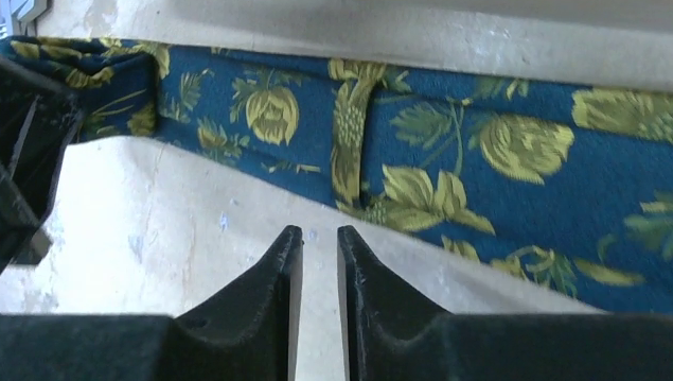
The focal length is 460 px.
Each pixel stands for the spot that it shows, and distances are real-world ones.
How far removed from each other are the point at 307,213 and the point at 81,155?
0.20 metres

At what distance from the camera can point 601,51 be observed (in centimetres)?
12.4

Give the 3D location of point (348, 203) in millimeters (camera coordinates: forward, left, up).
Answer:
(167, -4, -5)

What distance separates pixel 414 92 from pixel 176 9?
0.14m

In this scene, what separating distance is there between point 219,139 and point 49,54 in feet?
0.26

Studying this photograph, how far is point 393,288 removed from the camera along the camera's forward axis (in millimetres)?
93

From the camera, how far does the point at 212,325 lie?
0.236 feet

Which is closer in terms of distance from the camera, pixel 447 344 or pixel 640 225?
pixel 447 344

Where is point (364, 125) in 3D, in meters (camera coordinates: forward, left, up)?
(0.153, -0.009, 0.021)

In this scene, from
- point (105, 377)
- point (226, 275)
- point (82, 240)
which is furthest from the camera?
point (82, 240)

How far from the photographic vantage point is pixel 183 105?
210 millimetres

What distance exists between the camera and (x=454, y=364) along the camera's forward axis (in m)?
0.03

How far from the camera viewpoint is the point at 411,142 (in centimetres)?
14.5

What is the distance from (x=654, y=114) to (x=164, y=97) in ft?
0.64

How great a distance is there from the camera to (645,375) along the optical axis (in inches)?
1.26

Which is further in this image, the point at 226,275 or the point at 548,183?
the point at 226,275

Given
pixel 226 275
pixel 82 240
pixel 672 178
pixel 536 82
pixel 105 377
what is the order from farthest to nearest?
pixel 82 240 → pixel 226 275 → pixel 536 82 → pixel 672 178 → pixel 105 377

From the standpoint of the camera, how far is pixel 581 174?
120mm

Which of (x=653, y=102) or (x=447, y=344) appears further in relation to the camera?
(x=653, y=102)

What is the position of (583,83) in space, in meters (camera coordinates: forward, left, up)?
(0.127, -0.067, 0.029)

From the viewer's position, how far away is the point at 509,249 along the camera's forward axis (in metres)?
0.14

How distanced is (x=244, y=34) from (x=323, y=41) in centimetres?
4.4

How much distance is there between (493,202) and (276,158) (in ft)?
0.29
